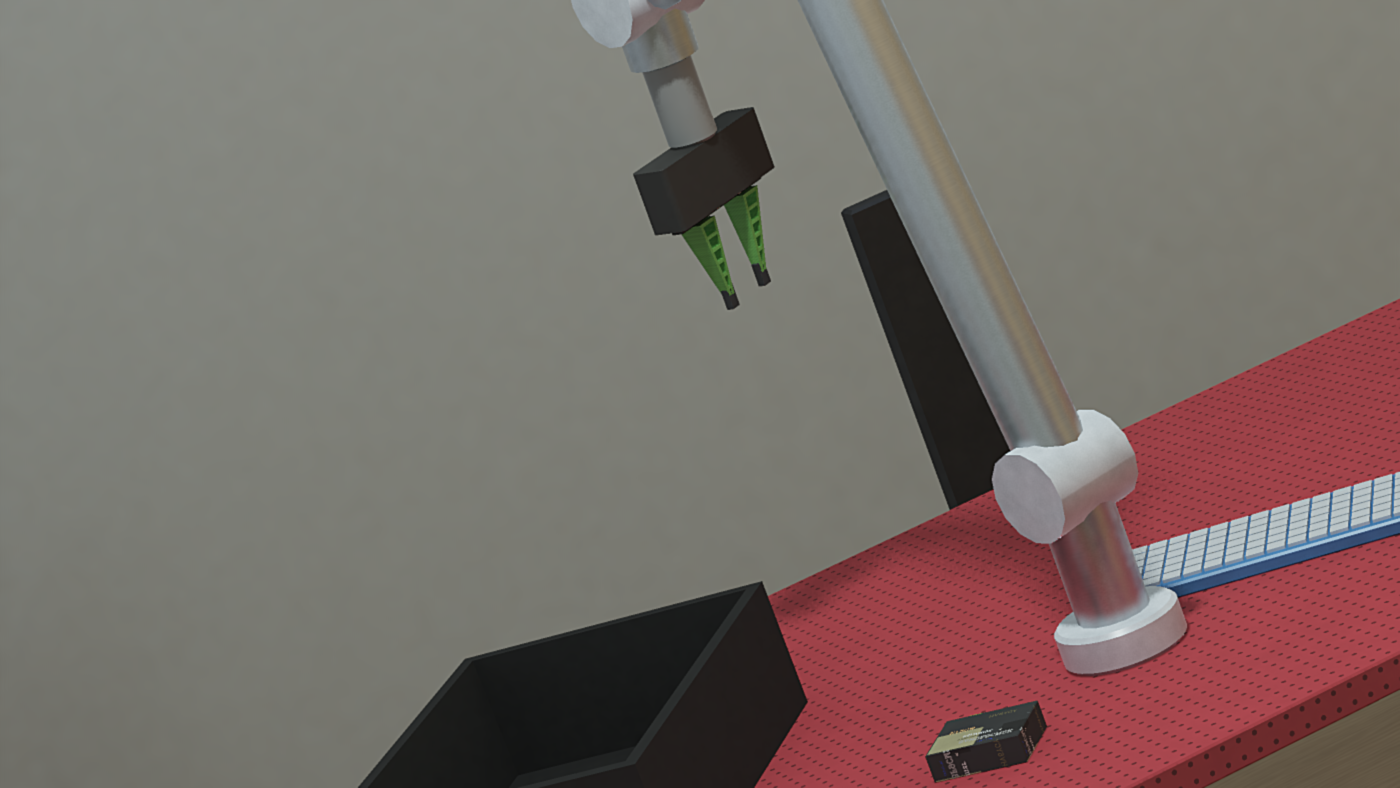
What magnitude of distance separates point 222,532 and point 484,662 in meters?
2.315

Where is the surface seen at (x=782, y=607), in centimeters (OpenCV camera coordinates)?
(8.0, 20.6, 406.0)

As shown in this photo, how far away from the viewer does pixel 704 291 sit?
5910 millimetres

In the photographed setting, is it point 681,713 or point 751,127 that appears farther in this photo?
point 751,127

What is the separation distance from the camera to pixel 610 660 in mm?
3781

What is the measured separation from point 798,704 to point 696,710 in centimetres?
23.8

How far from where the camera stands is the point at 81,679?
616.2cm

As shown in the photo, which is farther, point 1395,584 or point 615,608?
point 615,608

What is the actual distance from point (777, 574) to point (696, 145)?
2.353 m

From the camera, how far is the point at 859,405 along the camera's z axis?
5.934m

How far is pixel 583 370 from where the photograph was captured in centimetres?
595.9

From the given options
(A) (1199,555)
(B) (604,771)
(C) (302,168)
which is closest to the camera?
(B) (604,771)

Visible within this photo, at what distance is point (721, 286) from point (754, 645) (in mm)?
326

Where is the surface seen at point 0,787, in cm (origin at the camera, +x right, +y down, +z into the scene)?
(-103.6, 58.3, 622.2)

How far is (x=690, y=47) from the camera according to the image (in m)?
3.692

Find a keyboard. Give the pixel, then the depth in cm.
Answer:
[1274, 538], 366.4 cm

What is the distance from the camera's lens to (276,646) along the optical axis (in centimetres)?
611.9

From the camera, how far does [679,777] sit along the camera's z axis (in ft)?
11.293
